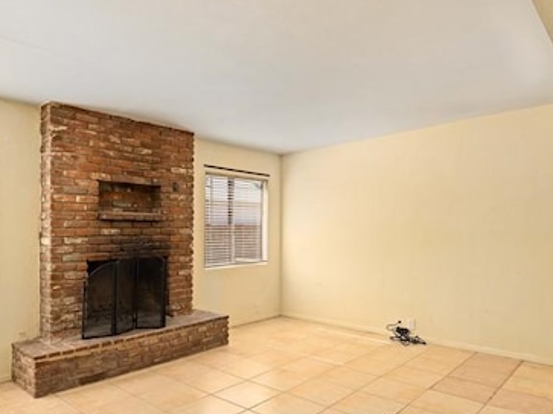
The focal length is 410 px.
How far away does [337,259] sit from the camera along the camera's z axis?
5593mm

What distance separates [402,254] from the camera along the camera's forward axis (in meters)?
4.97

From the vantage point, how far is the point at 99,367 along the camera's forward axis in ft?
11.3

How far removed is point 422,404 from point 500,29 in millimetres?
2580

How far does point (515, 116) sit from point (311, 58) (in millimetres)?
2532

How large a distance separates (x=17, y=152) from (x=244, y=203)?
9.68 feet

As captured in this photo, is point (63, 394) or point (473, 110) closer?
point (63, 394)

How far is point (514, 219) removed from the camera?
4231 mm

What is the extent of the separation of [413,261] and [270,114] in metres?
2.40

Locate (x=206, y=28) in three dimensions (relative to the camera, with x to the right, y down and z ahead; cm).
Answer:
(-41, -102, 244)

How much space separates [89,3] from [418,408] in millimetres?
3329

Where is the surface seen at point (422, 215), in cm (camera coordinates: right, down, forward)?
(169, 12, 484)

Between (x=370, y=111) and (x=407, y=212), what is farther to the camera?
(x=407, y=212)

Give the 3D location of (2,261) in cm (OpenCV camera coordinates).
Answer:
(-242, 48, 348)

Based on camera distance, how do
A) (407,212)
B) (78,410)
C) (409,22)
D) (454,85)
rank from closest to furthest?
(409,22)
(78,410)
(454,85)
(407,212)

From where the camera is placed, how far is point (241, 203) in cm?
583

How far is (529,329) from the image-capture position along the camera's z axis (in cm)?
408

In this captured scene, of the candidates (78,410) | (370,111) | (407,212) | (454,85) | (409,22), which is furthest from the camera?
(407,212)

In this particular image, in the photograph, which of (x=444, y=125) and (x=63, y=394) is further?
(x=444, y=125)

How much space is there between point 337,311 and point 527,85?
338 centimetres

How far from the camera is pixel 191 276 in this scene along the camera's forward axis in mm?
4841

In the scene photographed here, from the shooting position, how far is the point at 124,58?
9.26 feet

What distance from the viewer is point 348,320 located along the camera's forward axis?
5420mm
